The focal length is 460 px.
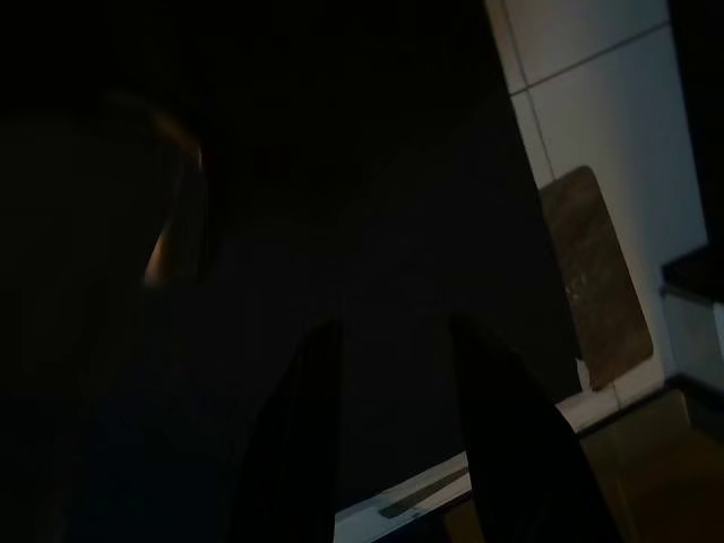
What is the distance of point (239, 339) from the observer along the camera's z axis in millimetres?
301

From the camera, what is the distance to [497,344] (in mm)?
92

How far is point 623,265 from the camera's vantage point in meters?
0.541
